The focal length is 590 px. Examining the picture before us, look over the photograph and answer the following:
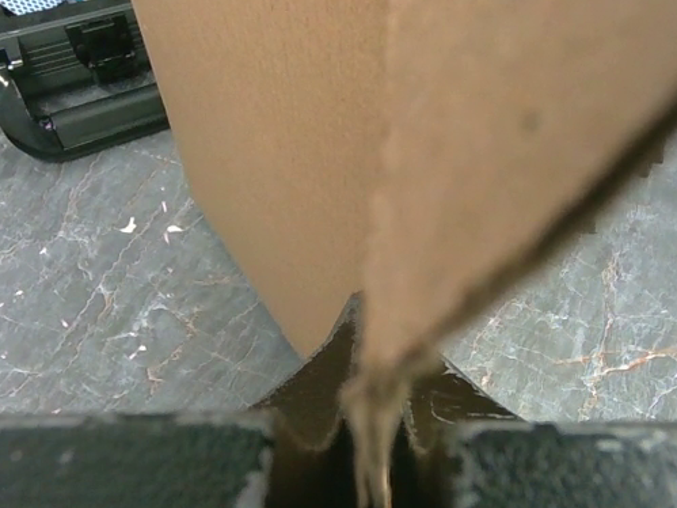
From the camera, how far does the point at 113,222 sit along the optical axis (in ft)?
1.136

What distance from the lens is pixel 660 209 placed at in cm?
36.4

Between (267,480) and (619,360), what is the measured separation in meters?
0.325

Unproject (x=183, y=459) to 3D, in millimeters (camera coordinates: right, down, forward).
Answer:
(-8, 11, 33)

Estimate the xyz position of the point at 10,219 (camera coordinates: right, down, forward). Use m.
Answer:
(-0.185, -0.020, 0.345)

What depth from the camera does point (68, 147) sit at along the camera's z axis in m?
0.356

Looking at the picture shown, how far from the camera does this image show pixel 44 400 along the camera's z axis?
0.296 m

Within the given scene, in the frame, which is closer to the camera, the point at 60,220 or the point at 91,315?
the point at 91,315

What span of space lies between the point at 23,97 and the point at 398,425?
0.345 meters

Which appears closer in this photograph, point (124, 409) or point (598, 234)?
point (124, 409)

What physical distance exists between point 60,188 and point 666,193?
382mm

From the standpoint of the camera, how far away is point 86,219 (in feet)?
1.139

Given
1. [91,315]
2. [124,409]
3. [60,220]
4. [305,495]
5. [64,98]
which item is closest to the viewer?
[305,495]

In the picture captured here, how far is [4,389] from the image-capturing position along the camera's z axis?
29.8 centimetres

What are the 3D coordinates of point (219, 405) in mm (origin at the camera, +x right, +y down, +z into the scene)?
(-58, 74, 296)

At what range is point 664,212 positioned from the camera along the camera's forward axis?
1.193ft

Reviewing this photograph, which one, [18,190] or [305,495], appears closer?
[305,495]

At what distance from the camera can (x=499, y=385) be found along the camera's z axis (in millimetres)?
305

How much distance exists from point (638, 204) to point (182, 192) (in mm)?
289

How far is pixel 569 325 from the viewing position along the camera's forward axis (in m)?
0.322

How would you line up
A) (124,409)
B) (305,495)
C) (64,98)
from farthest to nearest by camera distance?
(64,98) → (124,409) → (305,495)

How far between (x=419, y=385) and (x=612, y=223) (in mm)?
318

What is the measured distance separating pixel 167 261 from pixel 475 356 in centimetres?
17.7
